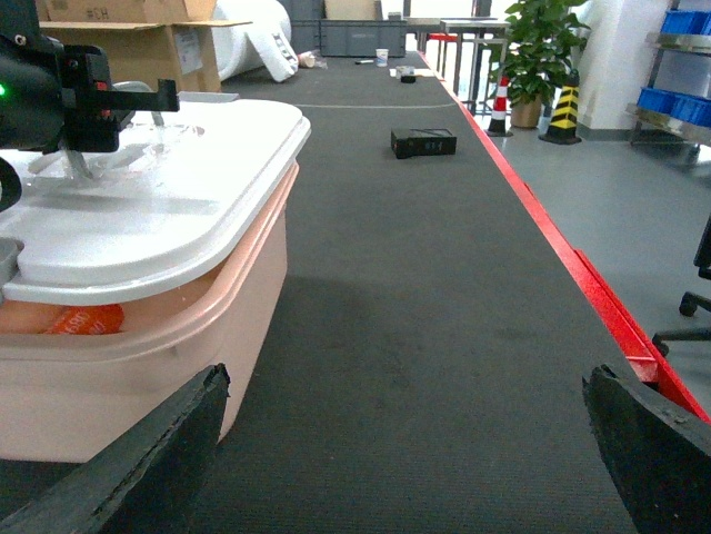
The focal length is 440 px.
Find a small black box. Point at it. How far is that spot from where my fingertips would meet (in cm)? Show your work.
Where the fingertips would meet: at (402, 377), depth ≈ 10.1 cm
Small black box: at (430, 141), depth ≈ 98.0 cm
Forward = object depth − fingertip depth = 98.0 − 10.1 = 87.9 cm
Right of the fingertips ≈ 14.1 cm
Down from the fingertips ≈ -32.2 cm
Distance = √(forward² + right² + down²) = √(87.9² + 14.1² + (-32.2)²) = 94.7 cm
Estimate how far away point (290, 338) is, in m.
0.448
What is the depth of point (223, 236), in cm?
25.2
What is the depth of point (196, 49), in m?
1.186
